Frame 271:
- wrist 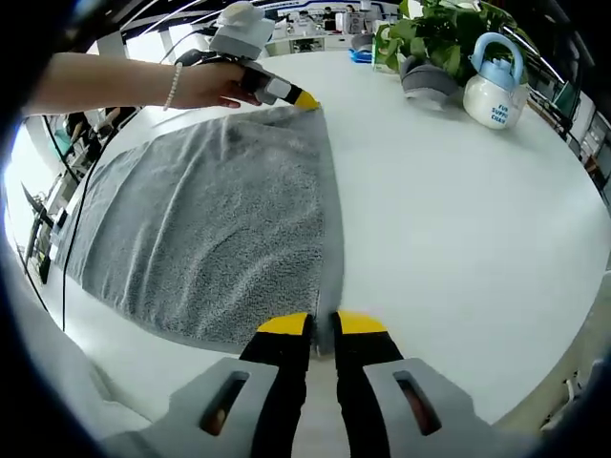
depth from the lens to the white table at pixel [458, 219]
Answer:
156 mm.
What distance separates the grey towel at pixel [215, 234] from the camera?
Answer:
161 mm.
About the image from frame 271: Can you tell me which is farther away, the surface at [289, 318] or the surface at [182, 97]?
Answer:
The surface at [182, 97].
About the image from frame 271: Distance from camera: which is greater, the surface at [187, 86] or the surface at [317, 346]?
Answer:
The surface at [187, 86].
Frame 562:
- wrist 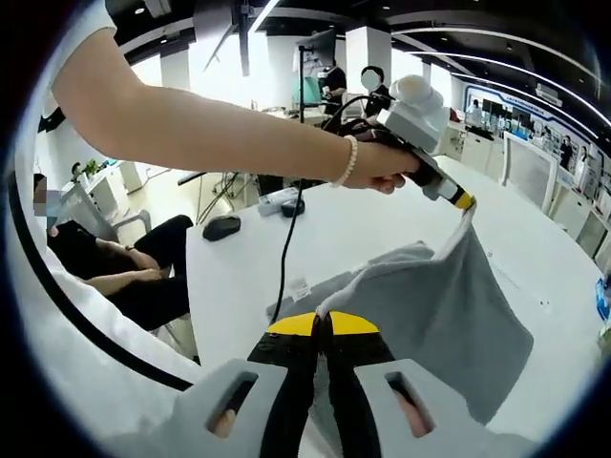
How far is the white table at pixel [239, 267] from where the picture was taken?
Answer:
364 mm.
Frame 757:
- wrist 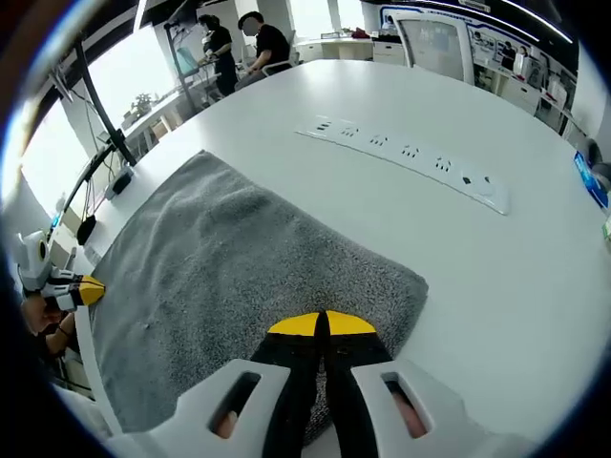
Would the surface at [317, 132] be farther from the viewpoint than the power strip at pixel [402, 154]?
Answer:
Yes.
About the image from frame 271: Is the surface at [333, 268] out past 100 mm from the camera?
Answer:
Yes.
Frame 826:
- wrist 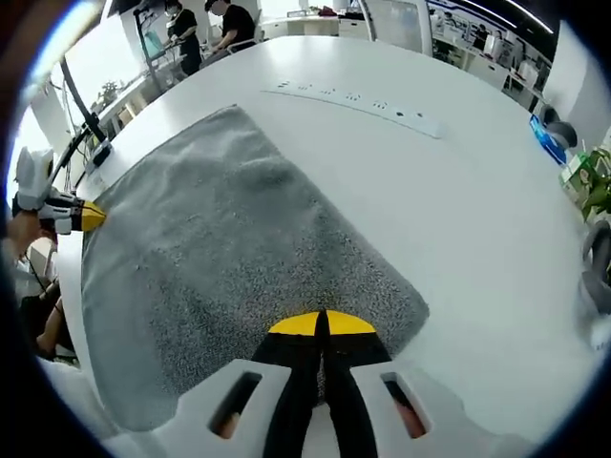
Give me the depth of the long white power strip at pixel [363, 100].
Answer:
245 mm.
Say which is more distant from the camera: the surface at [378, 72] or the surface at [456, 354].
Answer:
The surface at [378, 72].
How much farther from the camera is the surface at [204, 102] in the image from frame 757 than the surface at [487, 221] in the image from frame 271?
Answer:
1494 mm.
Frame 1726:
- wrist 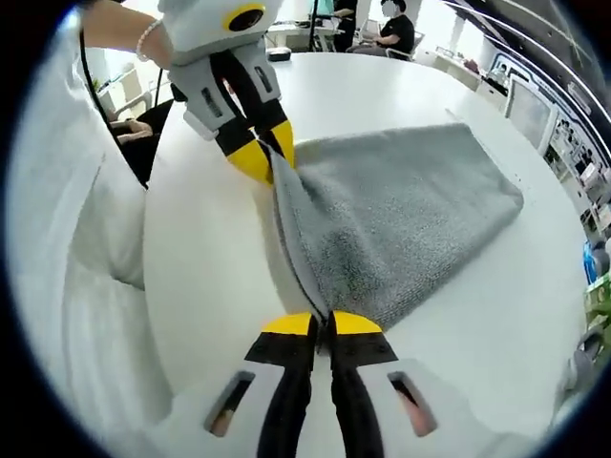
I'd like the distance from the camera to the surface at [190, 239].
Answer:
152 mm.
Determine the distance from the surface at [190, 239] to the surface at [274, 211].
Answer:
80 mm.
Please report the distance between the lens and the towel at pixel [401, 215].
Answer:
161 mm.
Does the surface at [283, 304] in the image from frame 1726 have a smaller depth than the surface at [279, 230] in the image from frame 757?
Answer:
Yes.
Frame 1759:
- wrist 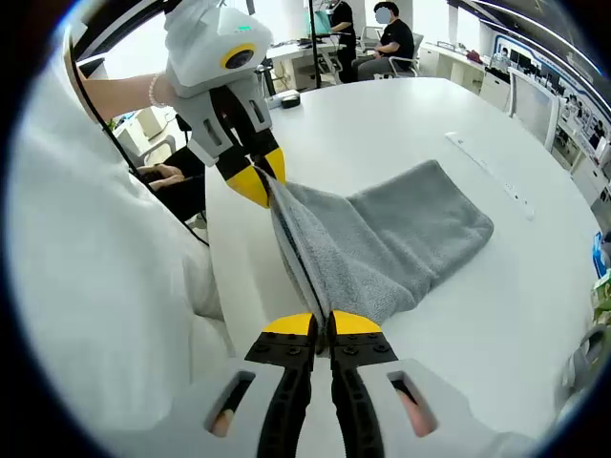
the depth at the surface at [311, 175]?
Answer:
363 mm.
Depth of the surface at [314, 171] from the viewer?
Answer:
368 mm.
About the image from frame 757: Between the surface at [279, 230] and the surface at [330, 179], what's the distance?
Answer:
75 mm.
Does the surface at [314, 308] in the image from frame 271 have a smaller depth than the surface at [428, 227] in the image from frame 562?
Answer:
Yes.
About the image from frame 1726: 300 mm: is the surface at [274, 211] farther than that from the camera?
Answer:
No.
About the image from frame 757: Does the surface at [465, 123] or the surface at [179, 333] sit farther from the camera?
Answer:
The surface at [465, 123].
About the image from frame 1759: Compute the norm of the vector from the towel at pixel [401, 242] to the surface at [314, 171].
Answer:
205 mm.
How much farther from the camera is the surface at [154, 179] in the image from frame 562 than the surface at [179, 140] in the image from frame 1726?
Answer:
2930 mm.
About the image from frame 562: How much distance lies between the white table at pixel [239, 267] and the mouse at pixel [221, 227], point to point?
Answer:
120 mm.
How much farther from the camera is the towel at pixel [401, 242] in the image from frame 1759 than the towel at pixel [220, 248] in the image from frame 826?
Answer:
113 mm.
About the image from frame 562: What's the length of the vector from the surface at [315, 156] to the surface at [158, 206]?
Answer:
3027 mm.
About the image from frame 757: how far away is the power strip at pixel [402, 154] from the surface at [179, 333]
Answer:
280 mm.
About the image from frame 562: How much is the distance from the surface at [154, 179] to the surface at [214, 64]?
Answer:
2594 mm.
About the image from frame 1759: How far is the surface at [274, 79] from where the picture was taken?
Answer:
2932 mm.
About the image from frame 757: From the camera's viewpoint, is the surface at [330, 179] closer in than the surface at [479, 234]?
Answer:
No.
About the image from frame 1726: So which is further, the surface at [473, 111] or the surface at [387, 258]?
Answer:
The surface at [473, 111].
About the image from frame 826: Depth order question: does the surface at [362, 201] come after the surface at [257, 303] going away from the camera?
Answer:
Yes.
